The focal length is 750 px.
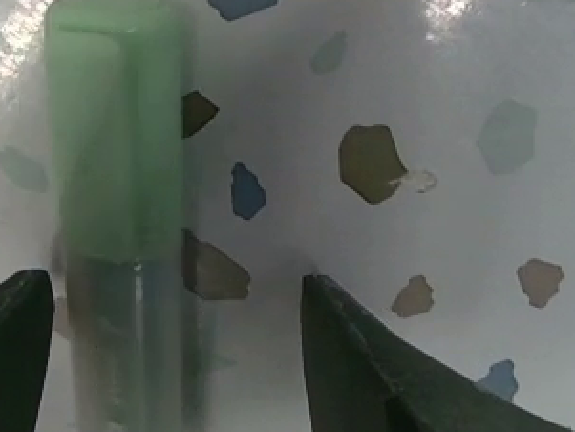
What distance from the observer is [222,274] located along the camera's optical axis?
0.153 meters

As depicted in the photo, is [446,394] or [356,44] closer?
[446,394]

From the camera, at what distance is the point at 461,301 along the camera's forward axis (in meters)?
0.155

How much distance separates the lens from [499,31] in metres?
0.129

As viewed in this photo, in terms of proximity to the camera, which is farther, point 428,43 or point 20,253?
point 20,253

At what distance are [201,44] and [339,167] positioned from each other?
3.4 cm

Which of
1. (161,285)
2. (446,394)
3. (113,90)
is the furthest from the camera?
(161,285)

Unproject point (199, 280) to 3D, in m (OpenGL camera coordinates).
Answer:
(-0.018, -0.013, -0.153)

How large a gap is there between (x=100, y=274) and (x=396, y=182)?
0.189 ft

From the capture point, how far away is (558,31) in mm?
129

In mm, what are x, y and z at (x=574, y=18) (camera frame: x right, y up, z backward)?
(48, 34, -128)

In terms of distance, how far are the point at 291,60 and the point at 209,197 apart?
0.032 m

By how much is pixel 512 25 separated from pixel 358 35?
26mm

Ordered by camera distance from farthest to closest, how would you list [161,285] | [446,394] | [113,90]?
1. [161,285]
2. [113,90]
3. [446,394]

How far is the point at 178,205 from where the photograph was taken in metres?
0.139

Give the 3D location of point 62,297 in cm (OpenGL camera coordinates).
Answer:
(-4.8, -1.7, -15.6)

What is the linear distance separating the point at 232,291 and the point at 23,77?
0.195 feet

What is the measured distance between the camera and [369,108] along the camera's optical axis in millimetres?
136

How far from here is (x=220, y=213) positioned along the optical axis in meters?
0.146

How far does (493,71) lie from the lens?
5.23 inches

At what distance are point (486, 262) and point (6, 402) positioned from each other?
3.63 inches

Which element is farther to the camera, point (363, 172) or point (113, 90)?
point (363, 172)

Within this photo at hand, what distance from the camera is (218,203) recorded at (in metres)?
0.145
